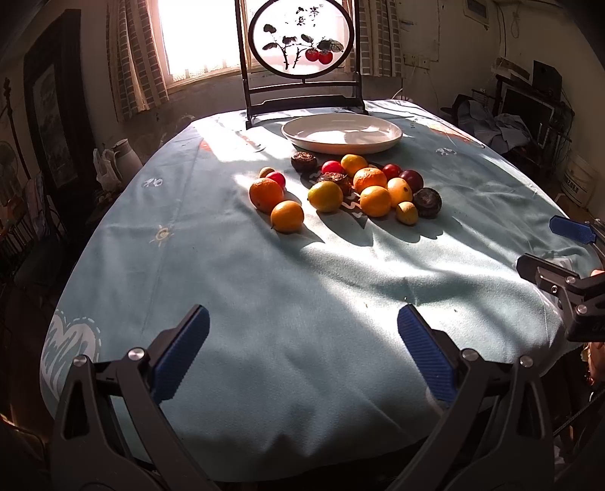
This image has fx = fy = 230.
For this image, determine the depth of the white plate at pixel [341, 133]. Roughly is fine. I'd estimate 49 centimeters.
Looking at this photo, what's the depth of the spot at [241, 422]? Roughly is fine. 12 centimeters from the camera.
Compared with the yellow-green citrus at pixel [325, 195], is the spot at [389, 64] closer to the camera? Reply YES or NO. NO
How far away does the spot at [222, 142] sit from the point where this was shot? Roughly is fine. Estimated at 49 centimeters.
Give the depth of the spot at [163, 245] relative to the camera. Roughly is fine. Around 26 centimeters.
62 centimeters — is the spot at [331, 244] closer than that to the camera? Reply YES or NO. YES
